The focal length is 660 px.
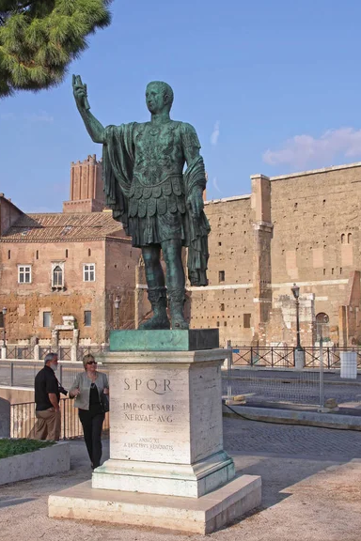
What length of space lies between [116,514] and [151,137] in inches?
118

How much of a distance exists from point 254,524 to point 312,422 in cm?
650

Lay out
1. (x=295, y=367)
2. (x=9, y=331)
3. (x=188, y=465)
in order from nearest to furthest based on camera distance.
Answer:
1. (x=188, y=465)
2. (x=295, y=367)
3. (x=9, y=331)

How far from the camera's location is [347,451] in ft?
28.1

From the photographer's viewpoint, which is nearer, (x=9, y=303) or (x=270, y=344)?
(x=270, y=344)

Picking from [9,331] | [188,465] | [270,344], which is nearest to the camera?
[188,465]

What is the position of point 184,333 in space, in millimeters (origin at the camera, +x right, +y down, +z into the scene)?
(32, 478, 5001)

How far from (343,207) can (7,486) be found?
3711 cm

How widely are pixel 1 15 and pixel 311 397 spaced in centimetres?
1022

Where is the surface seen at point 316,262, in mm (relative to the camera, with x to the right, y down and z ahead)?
(8515, -501, 41616)

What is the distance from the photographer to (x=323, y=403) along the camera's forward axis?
1338cm

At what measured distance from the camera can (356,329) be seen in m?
38.4

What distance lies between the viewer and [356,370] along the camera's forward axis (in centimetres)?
2097

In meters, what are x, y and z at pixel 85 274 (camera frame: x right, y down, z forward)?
(-6.04, 0.27, 42.07)

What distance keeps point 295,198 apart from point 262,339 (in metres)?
9.59

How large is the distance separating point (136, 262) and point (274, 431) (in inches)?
1355

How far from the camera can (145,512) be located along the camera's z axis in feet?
15.1

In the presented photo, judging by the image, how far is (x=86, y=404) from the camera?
7228 mm

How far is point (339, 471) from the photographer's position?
6.63m

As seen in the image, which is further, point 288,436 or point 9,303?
point 9,303

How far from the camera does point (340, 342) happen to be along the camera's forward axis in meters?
37.7

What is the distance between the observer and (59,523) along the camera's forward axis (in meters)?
4.75
